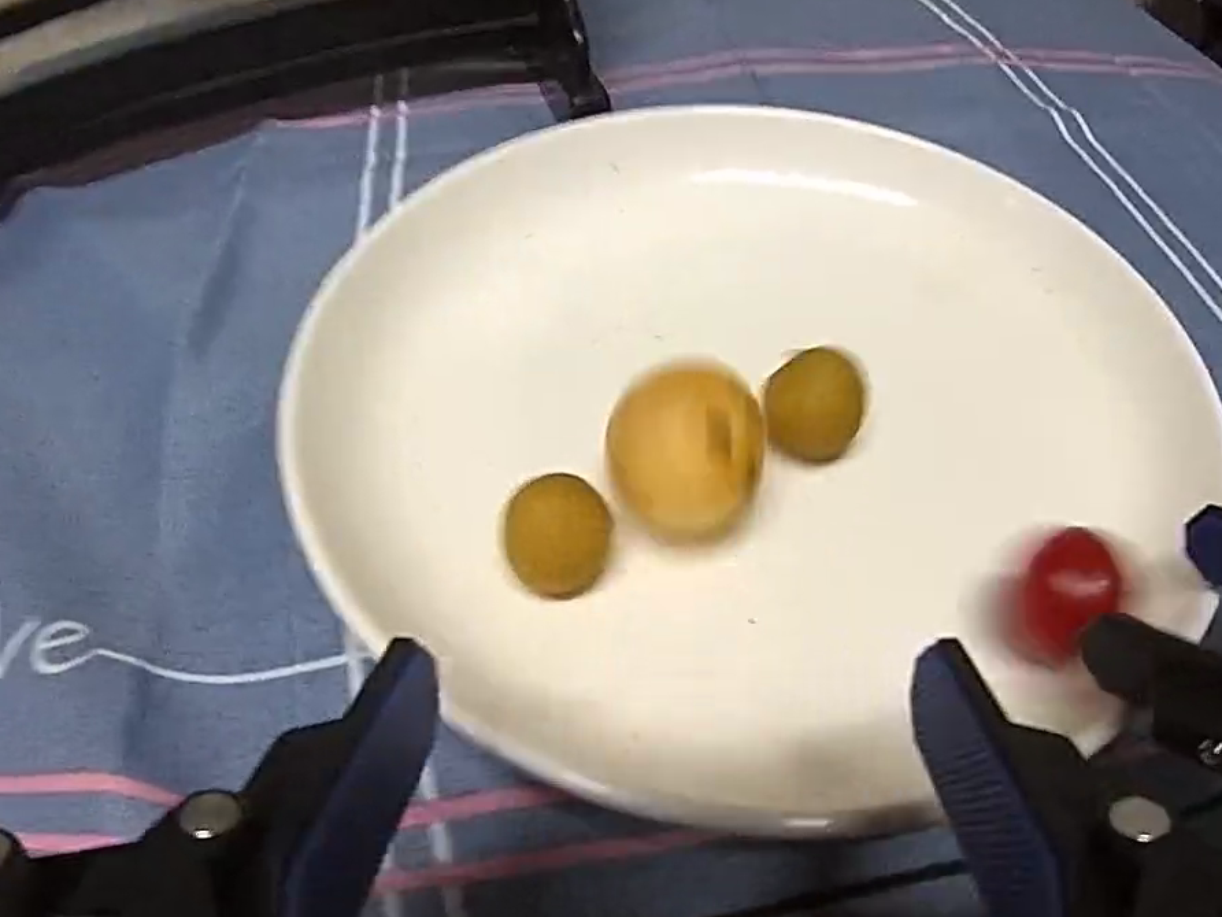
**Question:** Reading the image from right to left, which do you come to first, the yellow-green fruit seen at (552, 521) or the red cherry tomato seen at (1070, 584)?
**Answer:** the red cherry tomato

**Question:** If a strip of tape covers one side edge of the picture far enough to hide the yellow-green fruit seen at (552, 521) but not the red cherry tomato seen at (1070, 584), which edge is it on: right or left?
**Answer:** left

